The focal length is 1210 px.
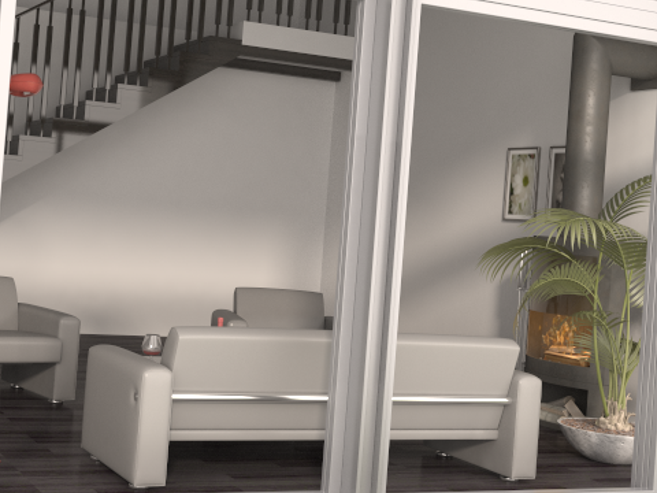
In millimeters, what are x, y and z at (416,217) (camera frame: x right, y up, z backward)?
(788, 268, -10976)

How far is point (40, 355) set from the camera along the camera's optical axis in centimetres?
707

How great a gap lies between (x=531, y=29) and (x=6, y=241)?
16.6 ft

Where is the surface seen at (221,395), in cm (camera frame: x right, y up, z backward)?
(-48, -65, -537)

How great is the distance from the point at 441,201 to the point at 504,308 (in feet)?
4.33

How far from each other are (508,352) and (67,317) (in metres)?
2.74

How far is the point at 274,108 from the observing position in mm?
12229

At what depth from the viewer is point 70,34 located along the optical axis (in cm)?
1022

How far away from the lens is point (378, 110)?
16.6ft

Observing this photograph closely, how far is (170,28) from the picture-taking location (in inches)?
419

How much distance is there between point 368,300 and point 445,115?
19.2 ft

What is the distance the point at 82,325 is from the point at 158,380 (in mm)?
6457

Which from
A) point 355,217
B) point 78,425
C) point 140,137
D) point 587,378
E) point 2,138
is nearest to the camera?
point 2,138

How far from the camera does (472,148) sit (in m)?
10.3

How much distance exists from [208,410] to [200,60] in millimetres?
5923

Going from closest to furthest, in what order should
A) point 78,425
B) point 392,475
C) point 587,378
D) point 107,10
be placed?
point 392,475 → point 78,425 → point 587,378 → point 107,10

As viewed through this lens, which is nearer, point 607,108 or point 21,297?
point 607,108

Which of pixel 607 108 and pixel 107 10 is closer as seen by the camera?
pixel 607 108

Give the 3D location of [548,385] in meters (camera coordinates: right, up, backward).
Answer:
(1.51, -0.95, -8.53)

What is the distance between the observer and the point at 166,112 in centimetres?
1170

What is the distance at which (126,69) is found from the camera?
10.5 meters

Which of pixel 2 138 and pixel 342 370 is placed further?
pixel 342 370

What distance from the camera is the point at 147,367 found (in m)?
5.18
